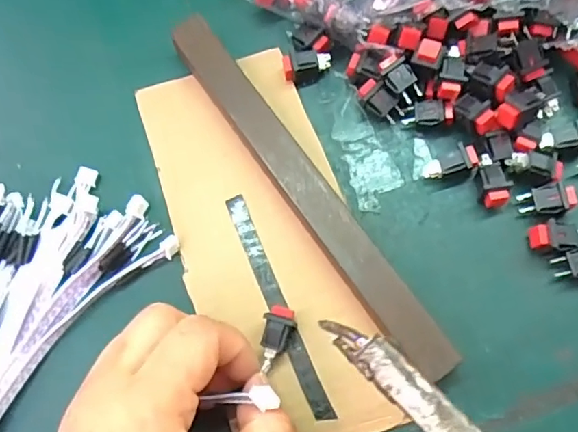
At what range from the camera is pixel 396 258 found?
26.1cm

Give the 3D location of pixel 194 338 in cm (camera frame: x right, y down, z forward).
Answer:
(-3.5, 4.4, 19.9)

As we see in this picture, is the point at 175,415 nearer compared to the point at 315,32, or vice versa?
the point at 175,415

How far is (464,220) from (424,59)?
8.0 cm

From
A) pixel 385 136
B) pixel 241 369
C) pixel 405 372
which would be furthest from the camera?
pixel 385 136

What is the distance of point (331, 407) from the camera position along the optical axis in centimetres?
23.8

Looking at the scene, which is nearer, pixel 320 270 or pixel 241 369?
pixel 241 369

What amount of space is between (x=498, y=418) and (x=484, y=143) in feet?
0.42

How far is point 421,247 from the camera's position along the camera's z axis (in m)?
0.26

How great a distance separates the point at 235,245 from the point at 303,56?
0.10 m

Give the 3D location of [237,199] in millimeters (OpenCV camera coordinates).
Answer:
(-26, -8, 271)

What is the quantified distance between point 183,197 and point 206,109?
0.05 metres

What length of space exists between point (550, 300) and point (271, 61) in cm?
18.3

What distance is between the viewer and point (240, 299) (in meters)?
0.25

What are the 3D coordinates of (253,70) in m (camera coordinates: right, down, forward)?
(-0.019, -0.077, 0.289)

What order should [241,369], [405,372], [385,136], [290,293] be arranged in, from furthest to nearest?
[385,136] > [290,293] > [241,369] > [405,372]

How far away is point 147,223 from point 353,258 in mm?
103

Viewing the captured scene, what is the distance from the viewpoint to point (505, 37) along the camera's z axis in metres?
0.27

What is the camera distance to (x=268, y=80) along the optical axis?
0.942ft

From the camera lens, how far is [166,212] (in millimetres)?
273

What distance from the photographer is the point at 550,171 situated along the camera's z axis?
257 millimetres

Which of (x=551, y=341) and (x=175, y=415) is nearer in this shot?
(x=175, y=415)

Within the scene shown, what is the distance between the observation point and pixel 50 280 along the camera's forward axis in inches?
10.00
